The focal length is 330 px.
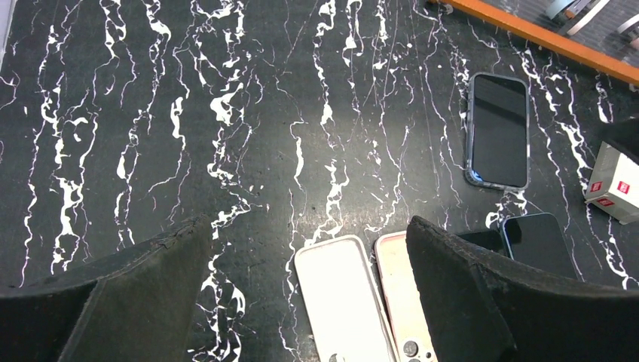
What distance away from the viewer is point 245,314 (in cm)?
33.0

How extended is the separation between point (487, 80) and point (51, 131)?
53.0 cm

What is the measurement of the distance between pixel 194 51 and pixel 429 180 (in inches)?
12.91

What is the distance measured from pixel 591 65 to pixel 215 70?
1.603 feet

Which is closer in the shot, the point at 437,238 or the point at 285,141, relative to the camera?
the point at 437,238

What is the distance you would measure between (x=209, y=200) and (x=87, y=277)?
0.287 m

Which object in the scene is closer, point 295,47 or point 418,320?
point 418,320

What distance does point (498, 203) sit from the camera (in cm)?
38.3

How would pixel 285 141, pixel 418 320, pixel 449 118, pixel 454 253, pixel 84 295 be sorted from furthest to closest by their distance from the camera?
pixel 449 118, pixel 285 141, pixel 418 320, pixel 454 253, pixel 84 295

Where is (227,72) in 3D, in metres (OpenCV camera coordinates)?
(-0.107, -0.137, 0.400)

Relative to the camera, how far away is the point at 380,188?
37.6 centimetres

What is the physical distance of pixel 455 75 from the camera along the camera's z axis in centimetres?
42.6

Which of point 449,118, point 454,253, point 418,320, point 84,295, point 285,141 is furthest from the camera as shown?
point 449,118

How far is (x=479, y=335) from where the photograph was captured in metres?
0.085

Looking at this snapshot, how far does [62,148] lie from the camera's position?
0.360 m

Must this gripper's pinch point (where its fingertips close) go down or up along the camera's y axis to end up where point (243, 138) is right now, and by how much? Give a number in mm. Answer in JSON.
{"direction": "up", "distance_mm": 71}

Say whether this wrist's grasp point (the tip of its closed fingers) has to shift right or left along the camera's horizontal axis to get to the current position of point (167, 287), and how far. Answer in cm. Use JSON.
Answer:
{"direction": "left", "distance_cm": 4.5}

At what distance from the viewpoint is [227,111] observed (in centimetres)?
38.7

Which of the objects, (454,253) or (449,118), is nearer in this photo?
(454,253)

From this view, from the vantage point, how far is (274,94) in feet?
1.305

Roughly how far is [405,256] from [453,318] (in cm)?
26.1

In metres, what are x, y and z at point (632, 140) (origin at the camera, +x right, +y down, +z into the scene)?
(0.237, -0.032, 0.240)

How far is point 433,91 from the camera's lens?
0.416m

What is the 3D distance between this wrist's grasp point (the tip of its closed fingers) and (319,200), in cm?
21.8

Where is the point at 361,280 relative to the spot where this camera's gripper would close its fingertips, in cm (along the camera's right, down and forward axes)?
(5.3, 8.5, 19.5)

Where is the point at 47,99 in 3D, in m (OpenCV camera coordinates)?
(-0.309, -0.099, 0.373)

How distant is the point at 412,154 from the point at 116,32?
39.7 centimetres
